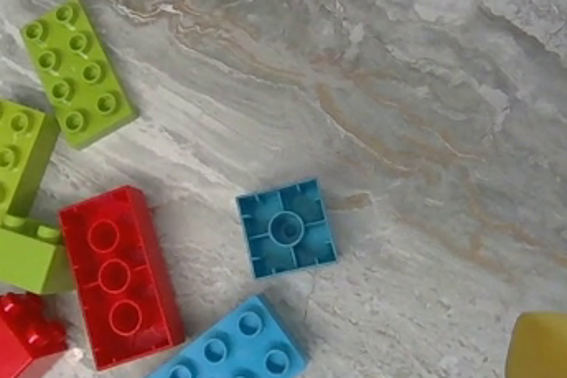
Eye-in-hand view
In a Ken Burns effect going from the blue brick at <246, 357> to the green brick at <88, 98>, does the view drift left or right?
left

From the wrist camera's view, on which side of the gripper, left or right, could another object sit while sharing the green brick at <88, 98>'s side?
left

